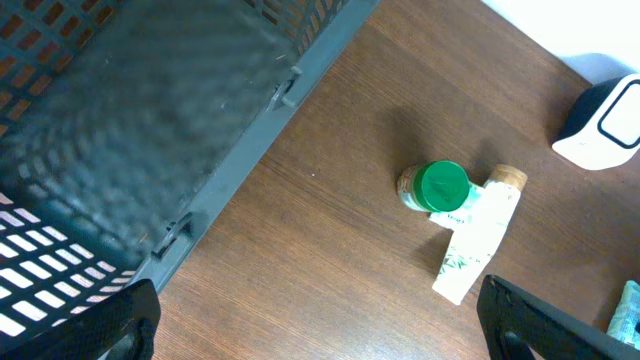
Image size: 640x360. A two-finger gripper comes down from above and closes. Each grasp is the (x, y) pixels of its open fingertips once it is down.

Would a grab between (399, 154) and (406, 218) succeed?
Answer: No

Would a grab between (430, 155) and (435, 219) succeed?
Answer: Yes

